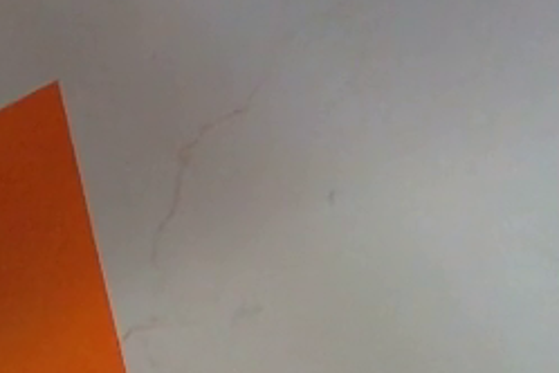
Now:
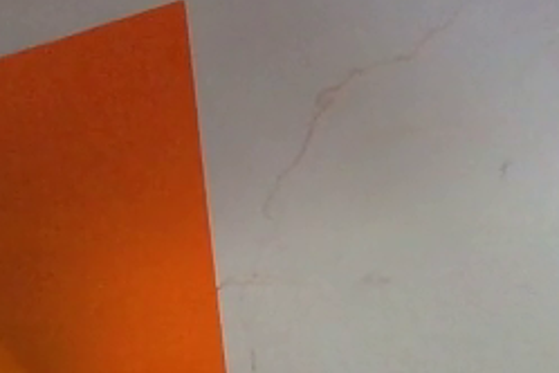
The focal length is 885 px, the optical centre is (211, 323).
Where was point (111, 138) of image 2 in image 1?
[21, 210]
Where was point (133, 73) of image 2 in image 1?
[30, 150]
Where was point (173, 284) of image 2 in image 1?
[89, 335]
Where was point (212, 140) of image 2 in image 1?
[100, 202]
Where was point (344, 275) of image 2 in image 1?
[220, 309]
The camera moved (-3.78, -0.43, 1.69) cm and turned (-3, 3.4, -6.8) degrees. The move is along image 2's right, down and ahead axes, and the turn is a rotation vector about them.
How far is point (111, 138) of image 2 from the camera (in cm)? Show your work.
Match in image 1: (21, 210)
Lens distortion: small
Without the rotation = (21, 210) rotated by (3, -3.4, 6.8) degrees = (-19, 135)
Shift in x = -19 - 111 = -130 px
Pixels from centre = -19 - 211 = -230 px
Depth = (focal length * move right - pixels from centre * move ahead) / shift = (885 * (-3.78) - (-230) * 1.69) / (-130) = (-3345.3 - (-388.7)) / (-130) = -2956.6 / (-130) = 22.7 cm
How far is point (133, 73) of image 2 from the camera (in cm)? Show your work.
Match in image 1: (30, 150)
Lens distortion: small
Without the rotation = (30, 150) rotated by (3, -3.4, 6.8) degrees = (-3, 75)
Shift in x = -3 - 133 = -136 px
Pixels from centre = -3 - 211 = -214 px
Depth = (focal length * move right - pixels from centre * move ahead) / shift = (885 * (-3.78) - (-214) * 1.69) / (-136) = (-3345.3 - (-361.66)) / (-136) = -2983.64 / (-136) = 21.9 cm
